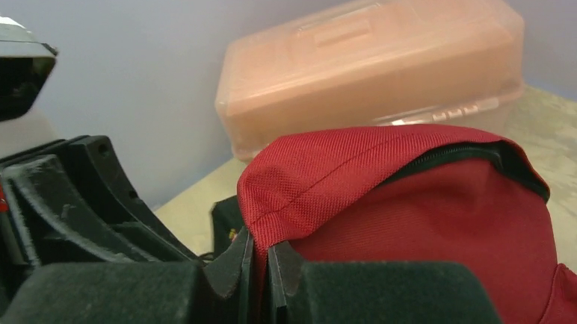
How far should the hand move laterally to line up with the black zipper?
13.8 cm right
Looking down from my wrist, is the bag at pixel (412, 192) off to my left?
No
Forward distance along the approach axis, fingertips to the bag at pixel (412, 192)?
~2.7 cm
Along the approach axis only, how far from the fingertips to the black zipper?
~5.0 cm
